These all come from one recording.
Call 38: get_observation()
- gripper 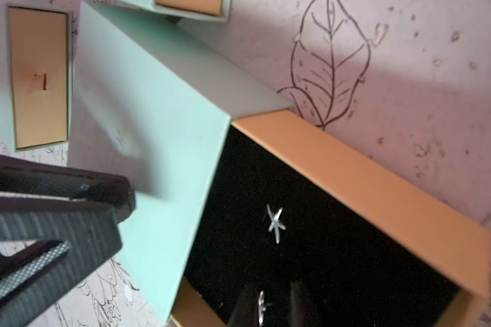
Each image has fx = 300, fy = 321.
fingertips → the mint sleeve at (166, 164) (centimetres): 6
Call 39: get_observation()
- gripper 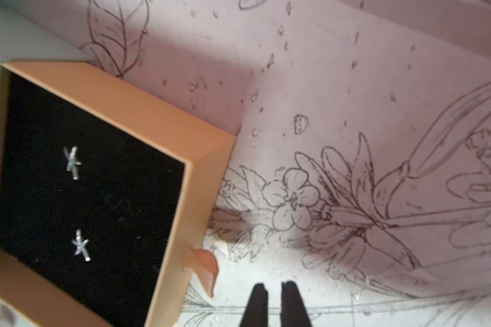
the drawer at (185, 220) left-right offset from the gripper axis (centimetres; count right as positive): -3
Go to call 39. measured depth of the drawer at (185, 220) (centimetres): 9
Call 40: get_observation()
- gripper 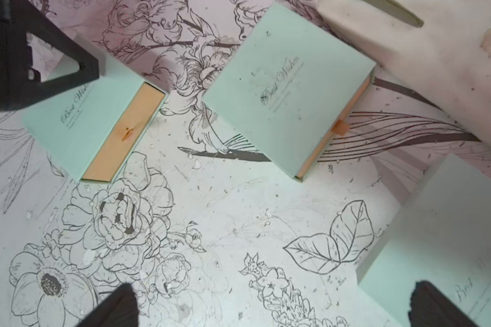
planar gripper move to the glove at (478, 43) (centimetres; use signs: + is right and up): (+14, +4)
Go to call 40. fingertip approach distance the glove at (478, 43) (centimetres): 15
